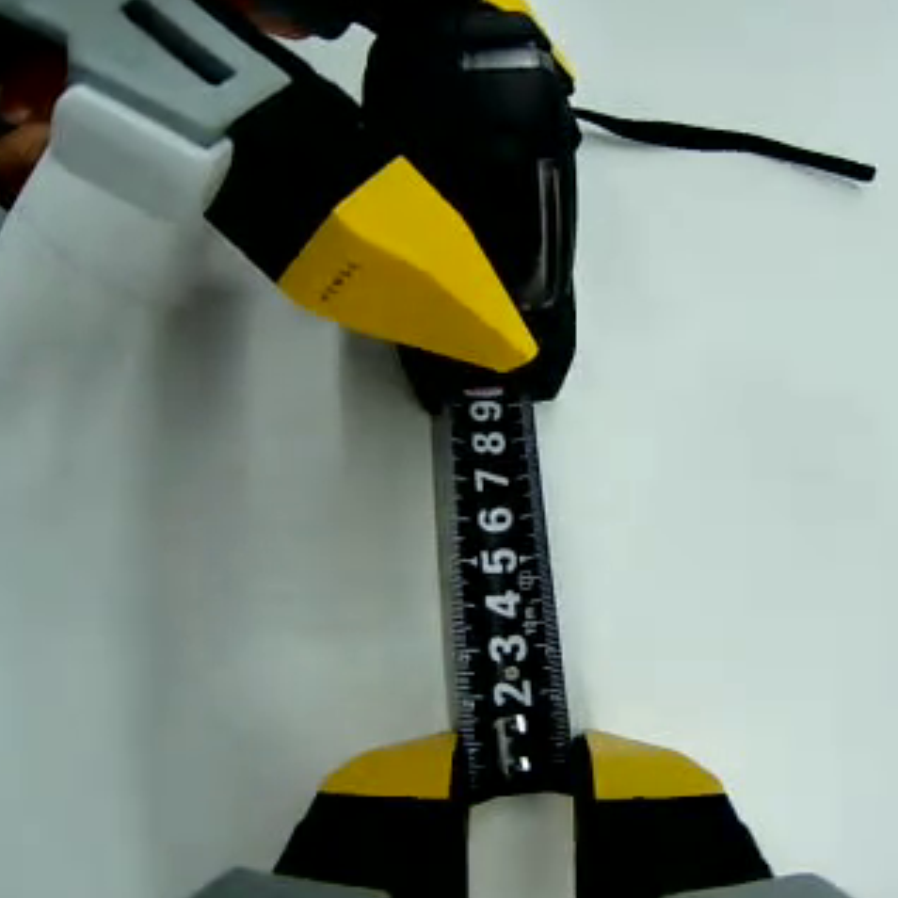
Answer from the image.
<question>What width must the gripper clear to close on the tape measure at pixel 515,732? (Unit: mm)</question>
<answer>About 22 mm</answer>
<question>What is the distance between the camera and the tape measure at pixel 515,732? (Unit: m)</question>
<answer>About 0.110 m</answer>
